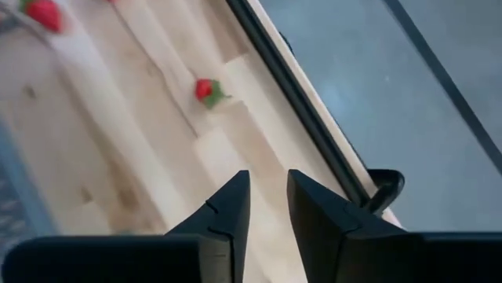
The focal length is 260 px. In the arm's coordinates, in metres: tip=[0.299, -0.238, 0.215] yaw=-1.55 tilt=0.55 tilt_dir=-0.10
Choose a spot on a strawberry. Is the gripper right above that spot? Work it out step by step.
Strawberry: at (45, 15)
Spot straight below the gripper: (244, 187)
Gap right in the picture ≈ -0.247 m
Gap up in the picture ≈ 0.202 m
Picture right, in the arm's axes = (cos(yaw), sin(yaw)) = (cos(-1.55), sin(-1.55)) = (0.021, -1.000)
Picture up, in the arm's axes = (-sin(yaw), cos(yaw)) = (1.000, 0.021)
Move = gap right × picture right + gap up × picture up = -0.247 × (0.021, -1.000) + 0.202 × (1.000, 0.021) = (0.197, 0.251) m
Target = tip + move = (0.299, -0.238) + (0.197, 0.251) = (0.496, 0.013) m
Length of the move = √(0.197² + 0.251²) = 0.319 m
Lined up (within 0.02 m)? 0.319 ≥ 0.02, so no
